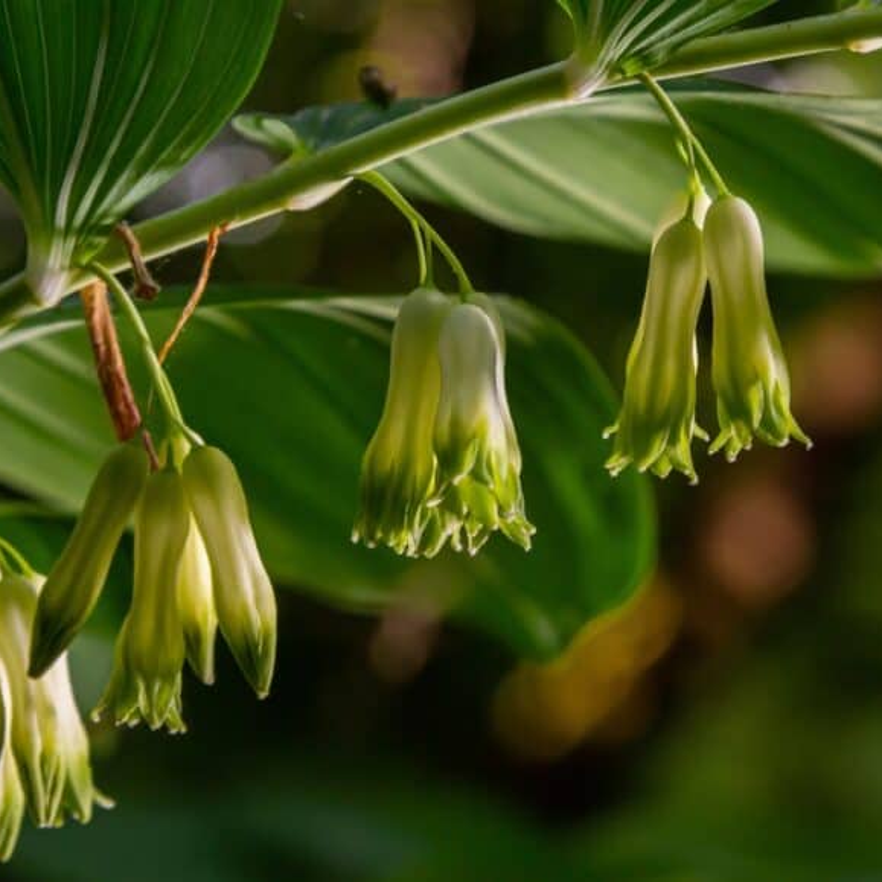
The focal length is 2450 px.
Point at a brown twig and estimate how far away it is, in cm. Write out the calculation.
Position in the image: (110, 361)
Edges: (90, 282), (128, 437)
Apparent span = √((128 − 90)² + (437 − 282)²) = 160 px
Real span ≈ 1.1 cm
Distance from the camera = focal length × real span ÷ apparent span = 2450 × 1.1 ÷ 160 = 16.8 cm
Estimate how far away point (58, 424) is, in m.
0.22
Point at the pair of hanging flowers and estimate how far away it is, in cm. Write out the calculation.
Position in the image: (444, 422)
Edges: (383, 178), (444, 544)
Apparent span = √((444 − 383)² + (544 − 178)²) = 371 px
Real span ≈ 2.4 cm
Distance from the camera = focal length × real span ÷ apparent span = 2450 × 2.4 ÷ 371 = 15.8 cm
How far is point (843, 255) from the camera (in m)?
0.22
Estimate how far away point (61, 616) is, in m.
0.15
